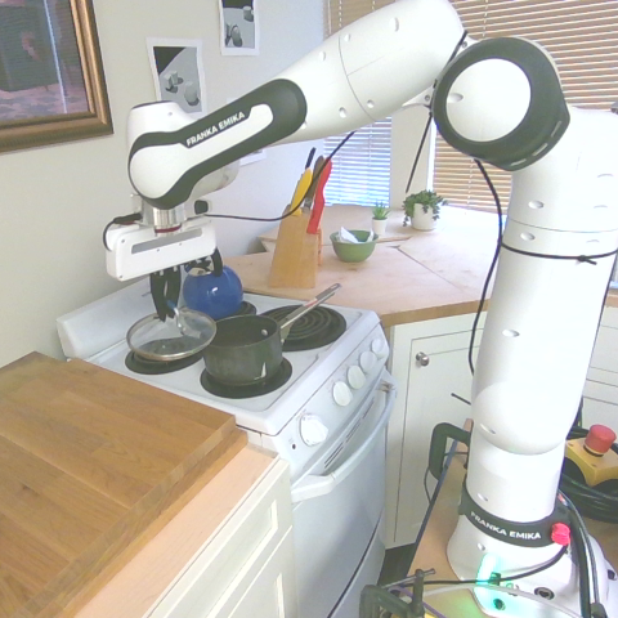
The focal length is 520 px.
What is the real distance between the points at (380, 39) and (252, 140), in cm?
17.0
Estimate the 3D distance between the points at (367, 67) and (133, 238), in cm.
42.0
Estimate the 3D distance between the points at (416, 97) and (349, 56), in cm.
8.7
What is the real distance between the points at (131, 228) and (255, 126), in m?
0.29
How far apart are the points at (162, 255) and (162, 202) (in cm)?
17.6
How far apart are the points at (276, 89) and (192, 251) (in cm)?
36.3
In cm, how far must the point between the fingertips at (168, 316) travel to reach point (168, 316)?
1.4
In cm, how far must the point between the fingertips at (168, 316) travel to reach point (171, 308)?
2.0
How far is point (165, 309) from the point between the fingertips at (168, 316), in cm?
2.5
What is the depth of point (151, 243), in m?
0.83
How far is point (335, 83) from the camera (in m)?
0.57
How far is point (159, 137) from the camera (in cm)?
65.4
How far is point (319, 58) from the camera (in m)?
0.58
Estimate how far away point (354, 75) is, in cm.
56.3
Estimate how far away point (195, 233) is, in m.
0.88
